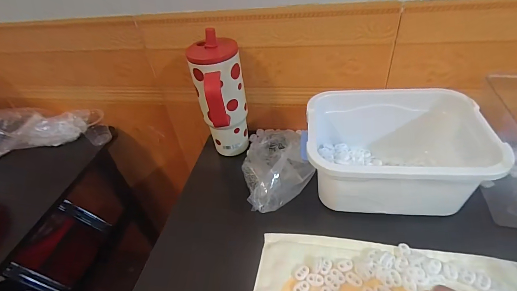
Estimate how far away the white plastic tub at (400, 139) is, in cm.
45.8
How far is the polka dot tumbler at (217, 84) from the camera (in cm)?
50.7
